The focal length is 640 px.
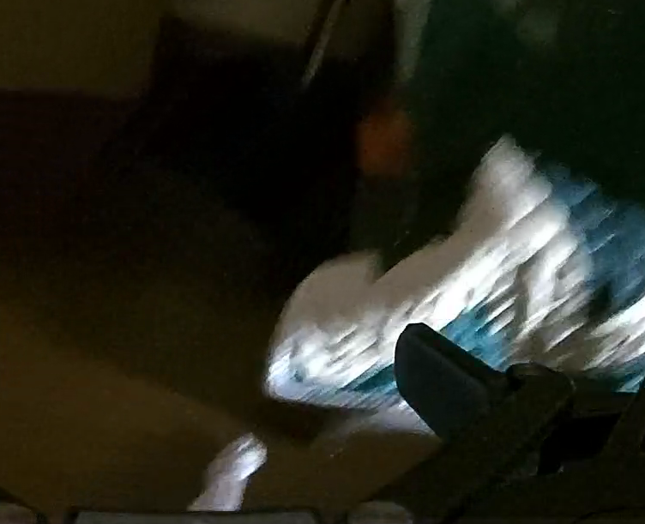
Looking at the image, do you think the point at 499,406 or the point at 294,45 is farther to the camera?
the point at 294,45

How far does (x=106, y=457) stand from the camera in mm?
569

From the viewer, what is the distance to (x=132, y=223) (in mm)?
712

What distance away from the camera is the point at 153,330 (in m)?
0.652

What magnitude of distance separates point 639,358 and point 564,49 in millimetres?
206

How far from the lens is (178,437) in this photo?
60.1cm

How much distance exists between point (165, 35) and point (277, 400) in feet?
1.598

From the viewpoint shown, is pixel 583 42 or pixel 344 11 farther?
pixel 344 11

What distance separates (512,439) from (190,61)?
833mm

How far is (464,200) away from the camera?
1.199 ft

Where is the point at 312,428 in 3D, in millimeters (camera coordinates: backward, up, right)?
(-641, -168, -6)

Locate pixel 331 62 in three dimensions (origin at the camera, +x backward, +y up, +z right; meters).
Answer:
(-0.818, 0.259, 0.016)

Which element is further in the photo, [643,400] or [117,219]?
[117,219]

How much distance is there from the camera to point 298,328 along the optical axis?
0.365m

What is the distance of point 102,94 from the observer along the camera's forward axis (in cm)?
79.2

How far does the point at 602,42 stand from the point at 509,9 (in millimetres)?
110

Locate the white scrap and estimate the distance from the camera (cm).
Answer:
(229,472), 57.0 cm

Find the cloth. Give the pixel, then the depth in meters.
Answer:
(483, 283), 0.336 meters

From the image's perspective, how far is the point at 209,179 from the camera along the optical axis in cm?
77.5
